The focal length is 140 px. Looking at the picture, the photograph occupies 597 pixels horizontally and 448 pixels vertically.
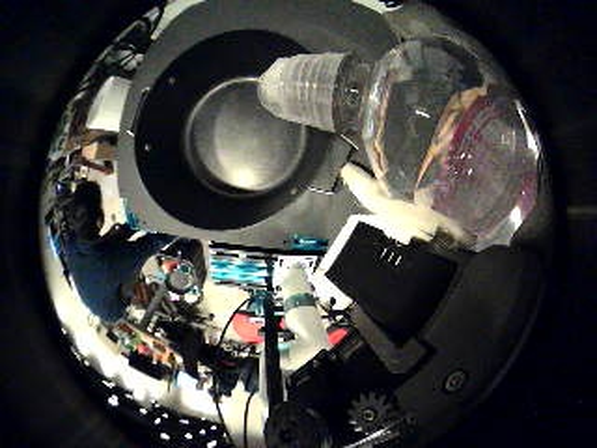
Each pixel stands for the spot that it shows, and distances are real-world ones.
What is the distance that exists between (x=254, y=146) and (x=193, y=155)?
0.116 metres

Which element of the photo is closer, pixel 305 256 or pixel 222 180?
pixel 222 180

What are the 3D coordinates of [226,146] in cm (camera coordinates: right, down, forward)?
(-11.7, -12.8, 20.9)

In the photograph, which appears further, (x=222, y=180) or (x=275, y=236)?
(x=275, y=236)

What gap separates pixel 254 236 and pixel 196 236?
0.544 feet

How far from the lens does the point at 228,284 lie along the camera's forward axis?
524 millimetres

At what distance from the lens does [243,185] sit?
0.774ft

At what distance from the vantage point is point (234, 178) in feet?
0.754

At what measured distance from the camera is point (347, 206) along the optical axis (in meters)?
0.324

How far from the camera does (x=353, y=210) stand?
32.7cm

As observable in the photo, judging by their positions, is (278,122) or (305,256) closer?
(278,122)

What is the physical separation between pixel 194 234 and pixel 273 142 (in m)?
0.308

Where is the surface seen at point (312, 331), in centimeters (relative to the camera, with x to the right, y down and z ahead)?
(4.2, 27.5, 29.9)

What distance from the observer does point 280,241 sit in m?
0.347

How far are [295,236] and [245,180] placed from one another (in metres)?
0.178

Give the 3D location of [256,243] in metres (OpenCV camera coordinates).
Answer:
(-0.098, 0.055, 0.346)

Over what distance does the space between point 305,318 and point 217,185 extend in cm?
37.3

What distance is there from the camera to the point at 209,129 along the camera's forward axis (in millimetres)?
194

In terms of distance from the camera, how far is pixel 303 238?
1.140ft

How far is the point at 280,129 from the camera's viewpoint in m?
0.207

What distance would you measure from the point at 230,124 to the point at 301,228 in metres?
0.261

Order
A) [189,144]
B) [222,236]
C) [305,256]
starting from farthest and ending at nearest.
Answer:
1. [305,256]
2. [222,236]
3. [189,144]

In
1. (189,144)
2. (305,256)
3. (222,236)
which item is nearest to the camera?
(189,144)
